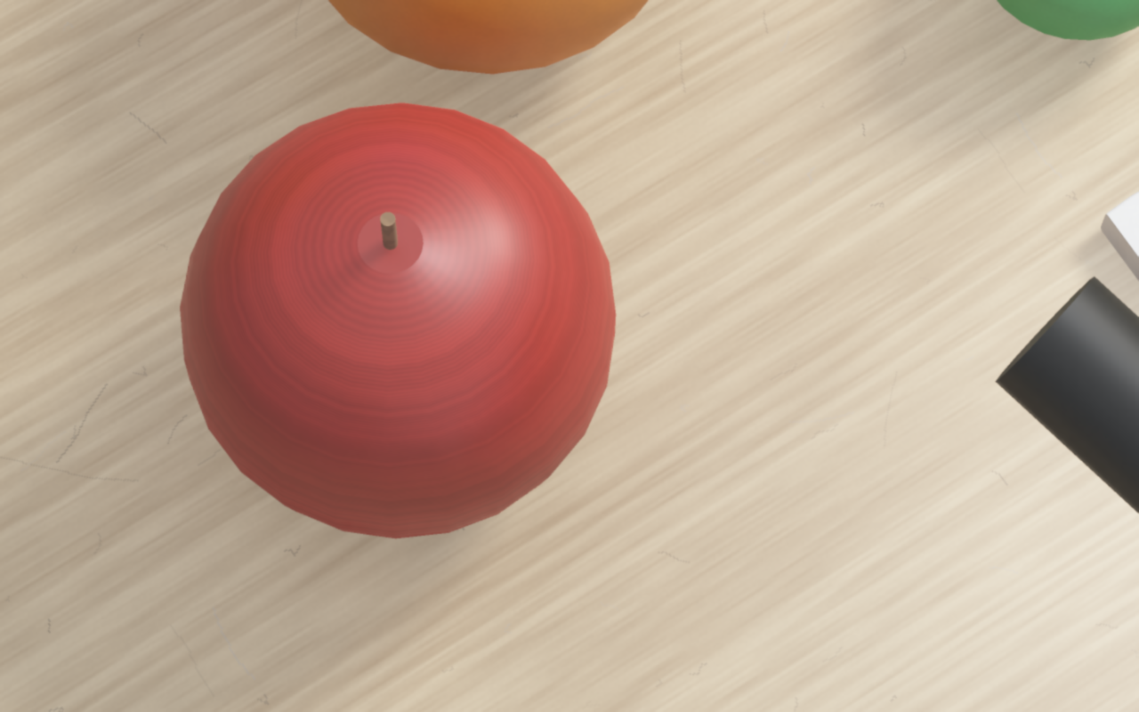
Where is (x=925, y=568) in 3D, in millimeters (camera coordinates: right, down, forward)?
(65, 39, 631)

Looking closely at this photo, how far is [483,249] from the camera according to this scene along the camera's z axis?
579 millimetres

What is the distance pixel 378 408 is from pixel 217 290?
3.6 cm

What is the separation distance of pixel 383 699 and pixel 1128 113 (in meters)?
0.183

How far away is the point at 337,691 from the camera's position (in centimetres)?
62.2

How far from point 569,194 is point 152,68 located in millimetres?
107

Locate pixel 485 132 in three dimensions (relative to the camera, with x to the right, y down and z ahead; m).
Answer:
(-0.015, -0.039, 0.597)

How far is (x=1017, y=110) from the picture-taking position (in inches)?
26.14

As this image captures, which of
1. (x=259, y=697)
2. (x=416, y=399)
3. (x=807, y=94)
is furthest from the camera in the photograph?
(x=807, y=94)

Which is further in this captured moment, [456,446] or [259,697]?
[259,697]

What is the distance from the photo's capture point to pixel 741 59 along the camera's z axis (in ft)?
2.190

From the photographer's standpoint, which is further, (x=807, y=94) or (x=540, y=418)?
(x=807, y=94)

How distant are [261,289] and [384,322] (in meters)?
0.023

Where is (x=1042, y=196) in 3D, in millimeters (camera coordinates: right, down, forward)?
(90, -30, 658)

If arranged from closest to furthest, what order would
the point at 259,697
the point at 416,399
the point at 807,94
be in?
the point at 416,399 → the point at 259,697 → the point at 807,94

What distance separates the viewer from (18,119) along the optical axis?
2.172 ft

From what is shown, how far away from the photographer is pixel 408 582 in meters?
0.629

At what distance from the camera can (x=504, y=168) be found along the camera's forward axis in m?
0.590

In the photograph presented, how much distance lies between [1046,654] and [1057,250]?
80 mm

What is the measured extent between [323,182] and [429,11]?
0.163 feet

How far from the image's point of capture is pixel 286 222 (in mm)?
582

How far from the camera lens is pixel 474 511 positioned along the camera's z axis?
597mm

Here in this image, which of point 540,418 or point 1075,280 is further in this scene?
point 1075,280
